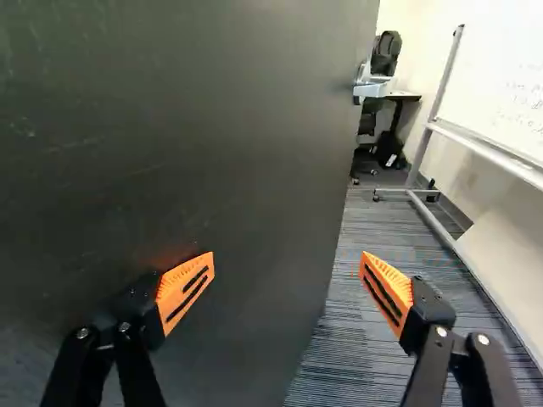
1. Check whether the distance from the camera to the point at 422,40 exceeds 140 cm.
Yes
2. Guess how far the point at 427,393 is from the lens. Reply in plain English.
The point at 427,393 lies at roughly 8 cm from the camera.
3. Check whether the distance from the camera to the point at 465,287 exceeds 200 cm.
No
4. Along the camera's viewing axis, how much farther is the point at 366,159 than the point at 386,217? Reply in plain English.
The extra depth of the point at 366,159 over the point at 386,217 is 108 cm.
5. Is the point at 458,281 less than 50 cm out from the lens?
No
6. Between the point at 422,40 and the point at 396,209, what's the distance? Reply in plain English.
The direct distance between the point at 422,40 and the point at 396,209 works out to 194 cm.
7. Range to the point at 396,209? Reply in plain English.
The camera's distance to the point at 396,209 comes out to 177 cm.
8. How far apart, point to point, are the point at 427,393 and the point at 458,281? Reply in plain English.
Between the point at 427,393 and the point at 458,281, the distance is 151 cm.
